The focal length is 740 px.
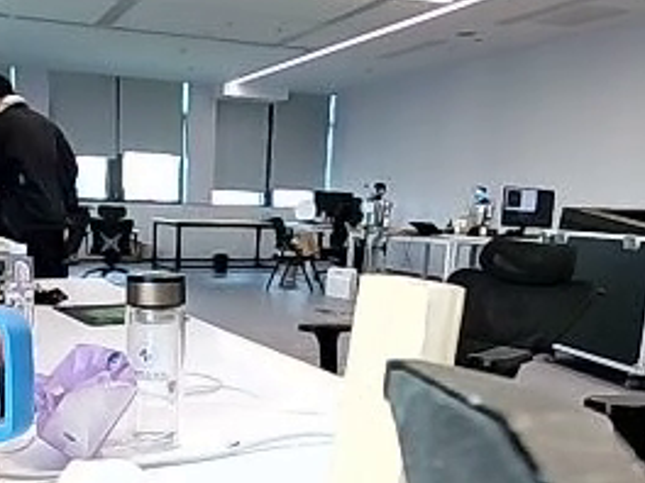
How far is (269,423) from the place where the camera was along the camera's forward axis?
856mm

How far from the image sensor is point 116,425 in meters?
0.69

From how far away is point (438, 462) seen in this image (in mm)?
84

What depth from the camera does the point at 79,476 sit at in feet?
2.01

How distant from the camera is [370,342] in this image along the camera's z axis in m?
0.27
